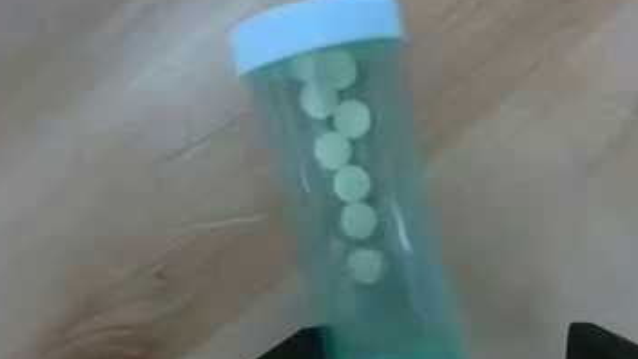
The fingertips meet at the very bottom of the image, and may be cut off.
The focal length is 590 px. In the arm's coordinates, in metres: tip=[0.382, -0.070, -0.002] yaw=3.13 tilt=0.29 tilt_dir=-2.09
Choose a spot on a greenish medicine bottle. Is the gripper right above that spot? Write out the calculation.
Greenish medicine bottle: at (318, 46)
Spot straight below the gripper: (442, 349)
Error right in the image: about -0.023 m
Error up in the image: about 0.053 m
Image right, in the arm's axes = (cos(yaw), sin(yaw)) = (cos(3.13), sin(3.13)) = (-1.000, 0.012)
Image up, in the arm's axes = (-sin(yaw), cos(yaw)) = (-0.012, -1.000)
Move = error right * image right + error up * image up = -0.023 * (-1.000, 0.012) + 0.053 * (-0.012, -1.000) = (0.022, -0.053) m
New position = tip + move = (0.382, -0.070) + (0.022, -0.053) = (0.404, -0.123) m
Length of the move = sqrt(0.022^2 + (-0.053)^2) = 0.057 m
Lined up (within 0.02 m)? 0.057 >= 0.02, so no
